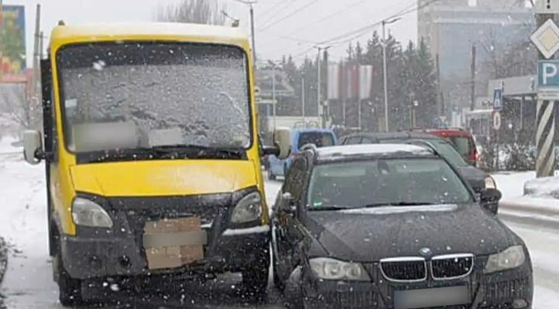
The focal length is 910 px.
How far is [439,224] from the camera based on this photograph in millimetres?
7070

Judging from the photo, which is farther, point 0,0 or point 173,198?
point 0,0

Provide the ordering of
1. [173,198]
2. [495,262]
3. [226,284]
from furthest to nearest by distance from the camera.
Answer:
1. [226,284]
2. [173,198]
3. [495,262]

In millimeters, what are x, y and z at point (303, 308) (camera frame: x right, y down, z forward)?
(186, 1177, 6945)

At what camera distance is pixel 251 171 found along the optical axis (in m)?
8.58

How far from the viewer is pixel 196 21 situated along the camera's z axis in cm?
5000

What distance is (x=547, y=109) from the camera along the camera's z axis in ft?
68.3

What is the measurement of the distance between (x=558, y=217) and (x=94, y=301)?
9.86 metres

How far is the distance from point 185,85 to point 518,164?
74.2 feet

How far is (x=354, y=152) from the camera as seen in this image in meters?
8.60

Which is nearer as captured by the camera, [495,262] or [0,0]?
[495,262]

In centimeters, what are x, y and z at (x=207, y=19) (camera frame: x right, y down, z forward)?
(-414, -772, 5188)

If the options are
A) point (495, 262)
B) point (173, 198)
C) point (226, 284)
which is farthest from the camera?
point (226, 284)

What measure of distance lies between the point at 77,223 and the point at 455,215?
328cm

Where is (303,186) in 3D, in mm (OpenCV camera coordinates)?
(221, 293, 8266)

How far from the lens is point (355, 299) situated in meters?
6.52

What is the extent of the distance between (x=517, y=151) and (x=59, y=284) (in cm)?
2327

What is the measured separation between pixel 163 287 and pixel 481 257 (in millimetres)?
4143

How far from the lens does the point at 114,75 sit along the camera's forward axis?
880 centimetres

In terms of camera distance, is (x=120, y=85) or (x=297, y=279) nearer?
(x=297, y=279)

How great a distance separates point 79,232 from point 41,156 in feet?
4.78

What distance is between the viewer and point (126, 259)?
793cm

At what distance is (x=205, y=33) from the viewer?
9086 mm
